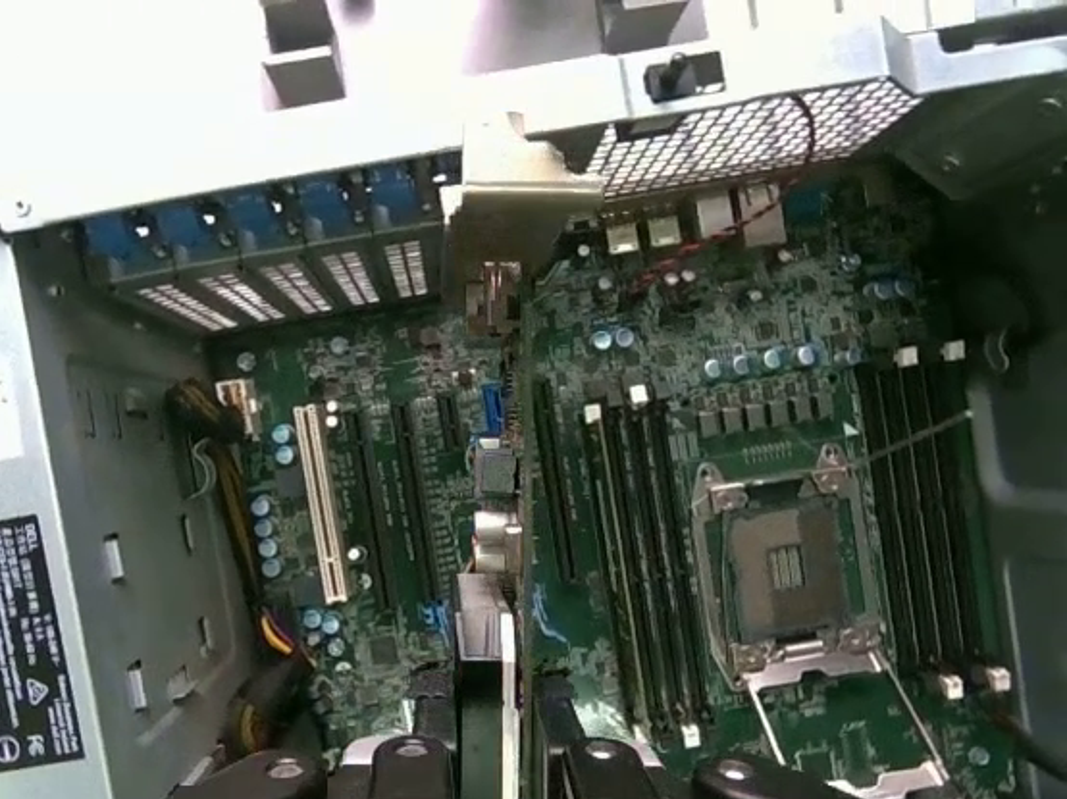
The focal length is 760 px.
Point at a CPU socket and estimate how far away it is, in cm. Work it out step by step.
Location: (782, 540)
Opposite edges: (771, 476), (802, 674)
Size in pixels = √((802 - 771)² + (674 - 476)²) = 200 px
Real size ≈ 8.7 cm
Distance from the camera = focal length × real size / size in pixels = 760 × 8.7 / 200 = 33.1 cm
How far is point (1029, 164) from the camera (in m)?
0.249
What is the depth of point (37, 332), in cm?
19.8
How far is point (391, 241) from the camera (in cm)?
23.8
